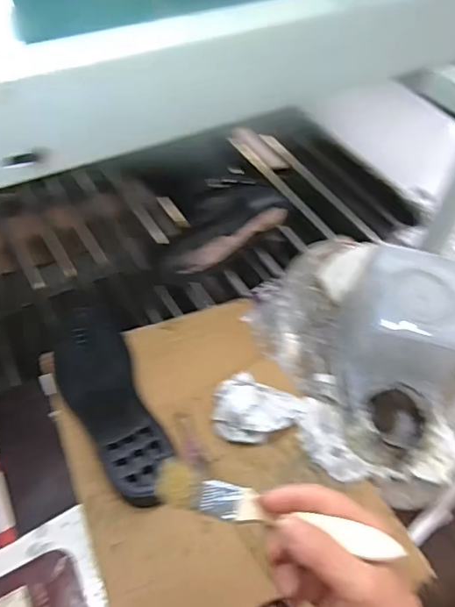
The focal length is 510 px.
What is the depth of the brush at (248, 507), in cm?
32.4
